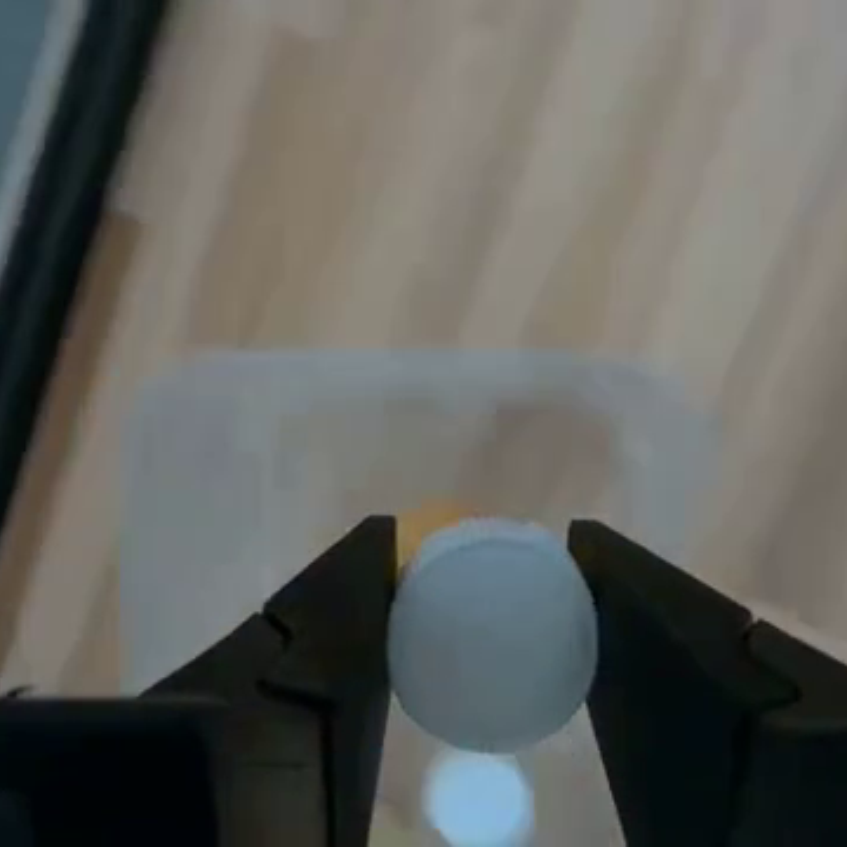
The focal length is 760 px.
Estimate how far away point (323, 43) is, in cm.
23.7
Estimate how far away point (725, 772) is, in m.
0.062
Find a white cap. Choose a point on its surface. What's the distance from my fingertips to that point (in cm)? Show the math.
Where the fingertips would meet: pixel (497, 564), depth: about 11.0 cm
White cap: pixel (492, 612), depth: about 8.3 cm
Forward = object depth - fingertip depth = 8.3 - 11.0 = -2.7 cm
Right of the fingertips: about -0.3 cm
Down from the fingertips: about 0.1 cm
Total distance = sqrt(forward^2 + right^2 + down^2) = sqrt((-2.7)^2 + (-0.3)^2 + 0.1^2) = 2.7 cm
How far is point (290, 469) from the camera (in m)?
0.248
